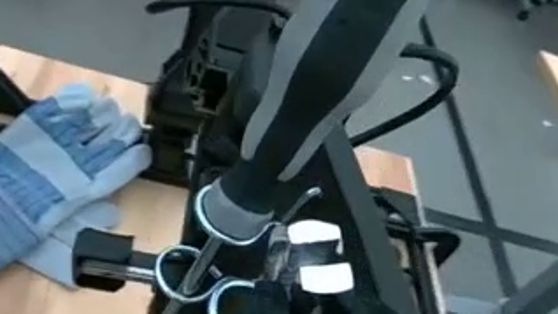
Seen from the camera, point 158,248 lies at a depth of 0.62 metres.
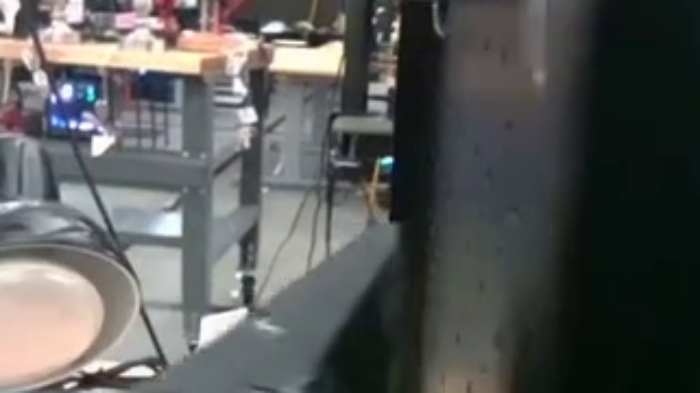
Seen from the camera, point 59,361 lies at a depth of 0.45 metres.
